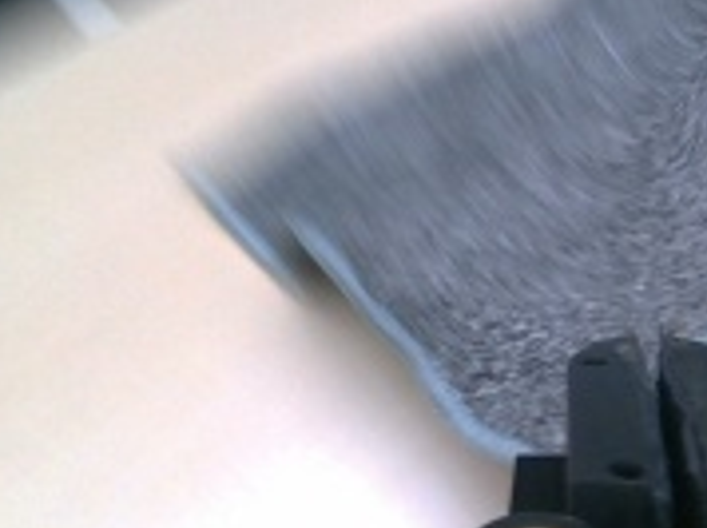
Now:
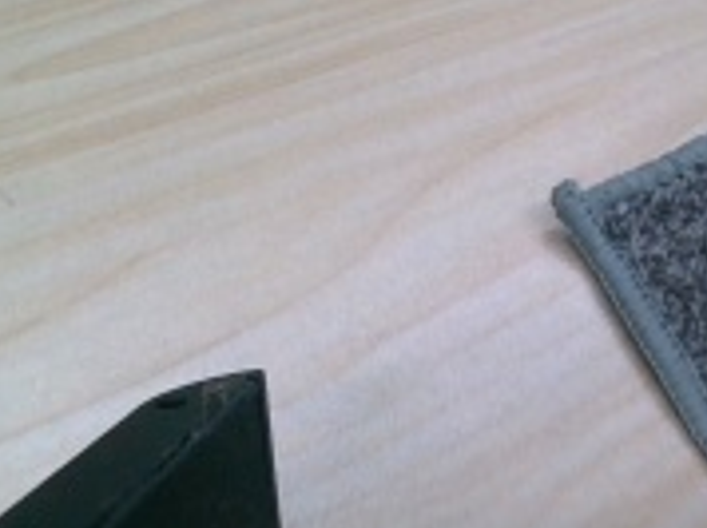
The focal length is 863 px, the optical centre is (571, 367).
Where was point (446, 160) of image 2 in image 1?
[281, 377]
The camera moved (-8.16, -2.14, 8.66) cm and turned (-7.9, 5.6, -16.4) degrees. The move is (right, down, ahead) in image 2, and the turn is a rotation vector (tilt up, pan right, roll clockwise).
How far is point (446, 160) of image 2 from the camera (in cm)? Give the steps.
Same point in image 1: (281, 377)
Lens distortion: small
Corrected for the turn = (281, 377) rotated by (7.9, -5.6, 16.4) degrees = (207, 157)
Parallax in x = 207 - 446 = -239 px
Pixels from centre = 207 - 571 = -364 px
Depth = (focal length * move right - pixels from centre * move ahead) / parallax = (863 * (-8.16) - (-364) * 8.66) / (-239) = (-7042.08 - (-3152.24)) / (-239) = -3889.84 / (-239) = 16.3 cm
